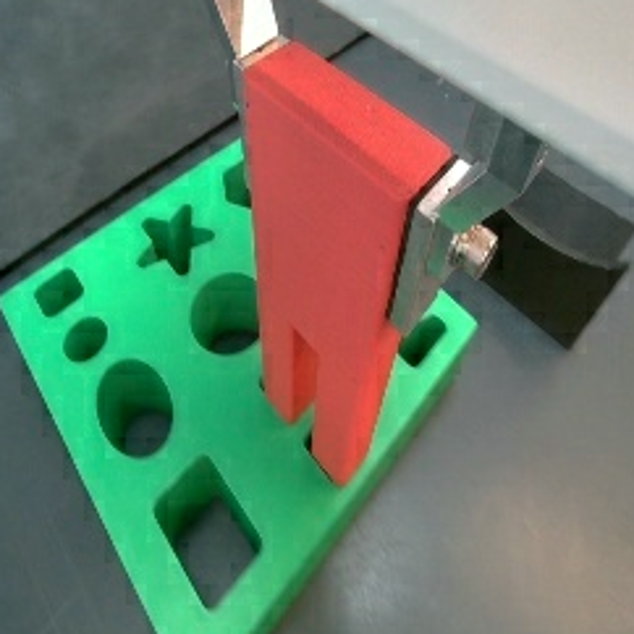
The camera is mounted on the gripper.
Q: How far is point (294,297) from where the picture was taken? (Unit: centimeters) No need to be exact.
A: 16 centimeters
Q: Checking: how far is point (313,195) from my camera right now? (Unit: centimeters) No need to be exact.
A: 13 centimeters
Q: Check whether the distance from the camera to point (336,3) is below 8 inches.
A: yes
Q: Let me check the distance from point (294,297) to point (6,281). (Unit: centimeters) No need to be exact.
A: 30 centimeters
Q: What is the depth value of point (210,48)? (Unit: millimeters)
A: 437 millimeters
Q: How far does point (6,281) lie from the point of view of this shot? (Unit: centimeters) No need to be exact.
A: 33 centimeters
